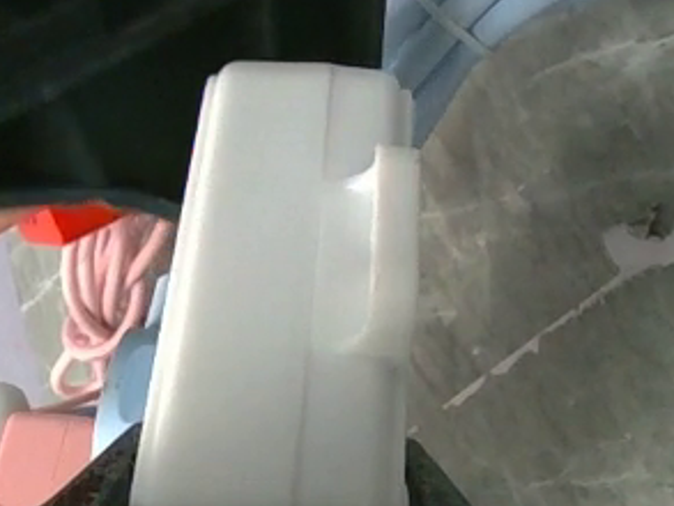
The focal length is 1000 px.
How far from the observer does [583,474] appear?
0.812 ft

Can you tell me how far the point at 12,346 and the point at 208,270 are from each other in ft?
2.265

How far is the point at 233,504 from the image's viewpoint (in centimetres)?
10.6

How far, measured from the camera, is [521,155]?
260 millimetres

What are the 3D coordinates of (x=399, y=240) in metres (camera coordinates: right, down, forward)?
(0.008, -0.001, 0.122)

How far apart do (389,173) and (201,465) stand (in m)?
0.044

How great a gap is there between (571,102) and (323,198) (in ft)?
0.437

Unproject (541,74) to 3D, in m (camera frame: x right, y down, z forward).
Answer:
(0.050, -0.044, 0.251)

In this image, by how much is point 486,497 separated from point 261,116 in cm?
18.2

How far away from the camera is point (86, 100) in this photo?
0.152 metres

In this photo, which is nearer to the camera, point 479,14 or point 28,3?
point 28,3

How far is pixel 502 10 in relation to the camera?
217 millimetres

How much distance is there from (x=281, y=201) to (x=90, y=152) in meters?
0.043

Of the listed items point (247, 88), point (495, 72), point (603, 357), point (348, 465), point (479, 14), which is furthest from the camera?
point (495, 72)

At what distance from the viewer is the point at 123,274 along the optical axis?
0.476 m

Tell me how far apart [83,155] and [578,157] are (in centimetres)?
13.1

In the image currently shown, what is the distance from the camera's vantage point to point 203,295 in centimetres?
11.9

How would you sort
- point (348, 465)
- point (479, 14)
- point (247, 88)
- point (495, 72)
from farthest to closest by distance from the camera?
1. point (495, 72)
2. point (479, 14)
3. point (247, 88)
4. point (348, 465)

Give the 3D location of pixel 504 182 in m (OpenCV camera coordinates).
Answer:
(0.044, -0.018, 0.267)

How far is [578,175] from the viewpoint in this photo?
24.3 cm

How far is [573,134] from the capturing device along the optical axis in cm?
24.3

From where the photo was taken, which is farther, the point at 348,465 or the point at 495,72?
the point at 495,72

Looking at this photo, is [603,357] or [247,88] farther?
[603,357]
